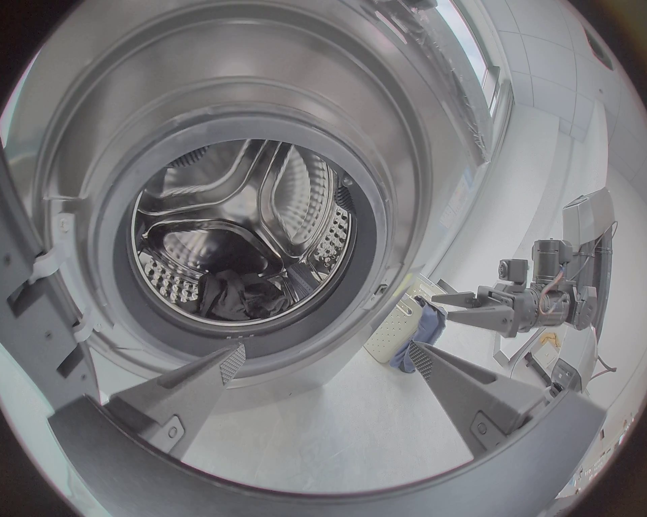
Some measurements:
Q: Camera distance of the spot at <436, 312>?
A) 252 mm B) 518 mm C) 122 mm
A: B
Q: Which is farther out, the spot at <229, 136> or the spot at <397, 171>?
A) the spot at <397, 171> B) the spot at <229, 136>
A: A
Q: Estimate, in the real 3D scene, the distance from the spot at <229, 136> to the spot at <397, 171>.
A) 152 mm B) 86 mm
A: A
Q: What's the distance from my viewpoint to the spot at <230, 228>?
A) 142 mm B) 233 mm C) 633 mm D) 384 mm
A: D
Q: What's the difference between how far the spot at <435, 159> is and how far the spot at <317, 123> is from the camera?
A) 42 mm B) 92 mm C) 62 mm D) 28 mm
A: C
